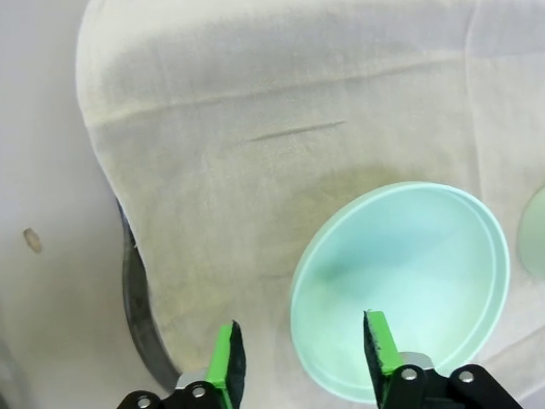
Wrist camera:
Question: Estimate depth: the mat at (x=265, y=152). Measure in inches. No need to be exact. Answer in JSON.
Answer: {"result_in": 7}

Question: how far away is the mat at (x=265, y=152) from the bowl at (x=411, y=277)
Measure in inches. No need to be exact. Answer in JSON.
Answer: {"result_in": 4}

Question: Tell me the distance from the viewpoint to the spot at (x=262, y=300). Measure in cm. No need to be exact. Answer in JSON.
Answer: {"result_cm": 20}

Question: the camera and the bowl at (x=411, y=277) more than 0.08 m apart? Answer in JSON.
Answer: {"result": true}

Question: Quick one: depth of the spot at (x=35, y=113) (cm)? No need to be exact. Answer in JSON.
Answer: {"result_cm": 16}

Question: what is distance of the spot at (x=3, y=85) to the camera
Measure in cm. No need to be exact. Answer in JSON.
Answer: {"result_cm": 16}

